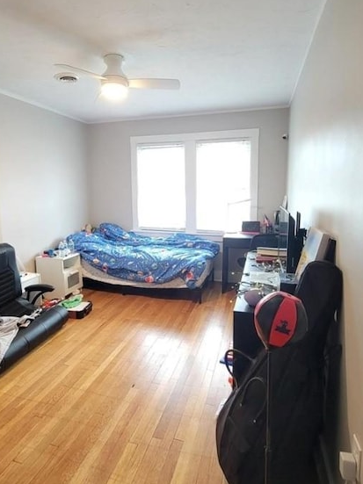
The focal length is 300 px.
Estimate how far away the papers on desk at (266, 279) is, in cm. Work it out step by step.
Endpoints: (249, 279), (280, 281)
Real size: about 22.0 cm
Size in the image = sqrt((280 - 249)^2 + (281 - 279)^2) = 31 px
Distance from the camera = focal length * real size / size in the image = 300 * 22.0 / 31 = 212.9 cm
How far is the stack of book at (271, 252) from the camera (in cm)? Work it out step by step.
Endpoints: (256, 251), (286, 252)
Real size: about 28.2 cm
Size in the image = sqrt((286 - 256)^2 + (252 - 251)^2) = 30 px
Distance from the camera = focal length * real size / size in the image = 300 * 28.2 / 30 = 282.0 cm
